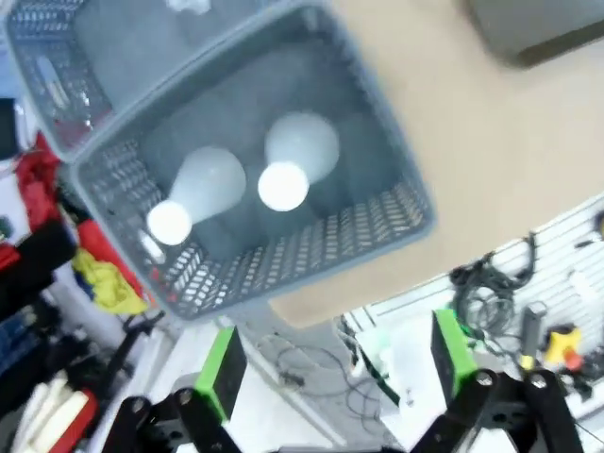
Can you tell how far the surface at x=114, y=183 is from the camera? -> 350 millimetres
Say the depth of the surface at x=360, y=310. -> 668 millimetres
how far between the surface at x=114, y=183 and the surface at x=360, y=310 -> 506 millimetres
